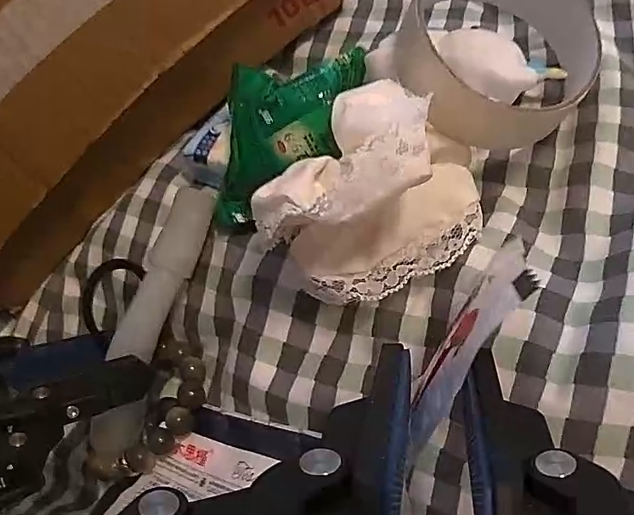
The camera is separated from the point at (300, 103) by 18.3 centimeters.
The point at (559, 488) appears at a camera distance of 6.9 centimeters.
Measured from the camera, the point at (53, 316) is 25.6 centimeters away.
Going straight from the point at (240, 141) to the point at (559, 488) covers 16.2 centimeters.
